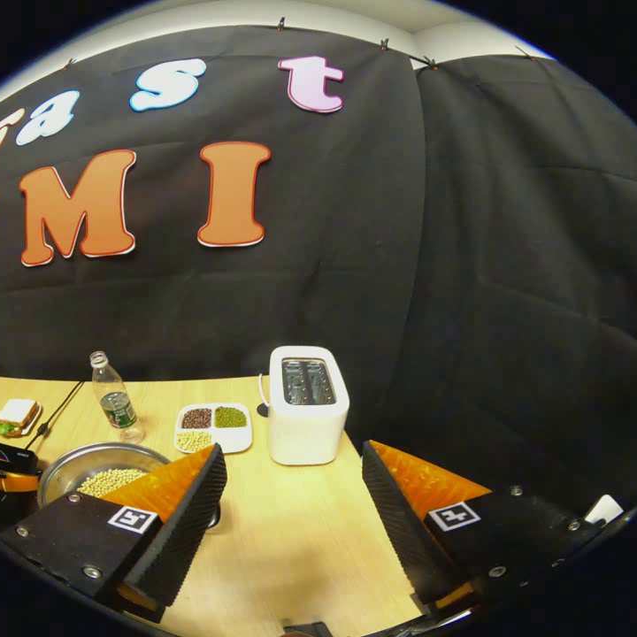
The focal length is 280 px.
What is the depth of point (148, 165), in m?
0.458
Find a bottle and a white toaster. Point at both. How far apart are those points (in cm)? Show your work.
Bottle: at (111, 392), depth ≈ 39.5 cm
White toaster: at (308, 386), depth ≈ 44.2 cm
Gap across the image ≈ 33.6 cm
Depth gap = 44.2 − 39.5 = 4.7 cm
Total distance = √(gap across the image² + depth gap²) = √(33.6² + 4.7²) = 33.9 cm
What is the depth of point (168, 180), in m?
0.493
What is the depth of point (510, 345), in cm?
50.0
